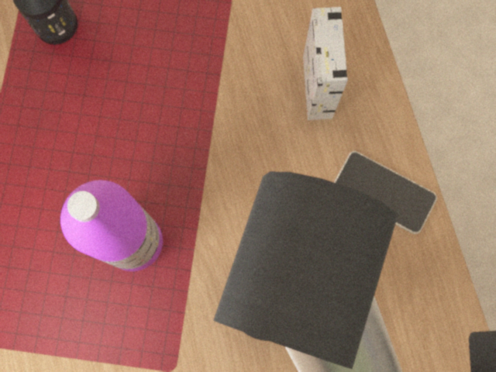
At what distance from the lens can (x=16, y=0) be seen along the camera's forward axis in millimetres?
954

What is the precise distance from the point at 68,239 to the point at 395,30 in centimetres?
130.8

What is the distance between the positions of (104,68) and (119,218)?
392mm

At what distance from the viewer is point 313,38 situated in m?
0.901

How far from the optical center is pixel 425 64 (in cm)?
179.1

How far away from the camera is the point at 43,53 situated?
3.471 ft

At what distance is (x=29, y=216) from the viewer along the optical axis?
100.4 centimetres

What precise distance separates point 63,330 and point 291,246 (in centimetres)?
66.6

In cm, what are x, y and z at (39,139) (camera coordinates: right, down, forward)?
(-32.3, -7.1, 102.9)

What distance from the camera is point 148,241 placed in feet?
2.861

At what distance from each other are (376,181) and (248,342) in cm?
30.6

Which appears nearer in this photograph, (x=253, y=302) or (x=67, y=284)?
(x=253, y=302)

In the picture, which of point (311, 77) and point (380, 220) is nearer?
point (380, 220)

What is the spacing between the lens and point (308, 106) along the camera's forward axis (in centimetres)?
102.0

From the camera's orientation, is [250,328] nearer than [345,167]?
Yes

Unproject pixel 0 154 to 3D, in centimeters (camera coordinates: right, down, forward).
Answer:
(-38.2, -4.8, 102.4)

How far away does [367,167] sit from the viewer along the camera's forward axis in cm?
101.0
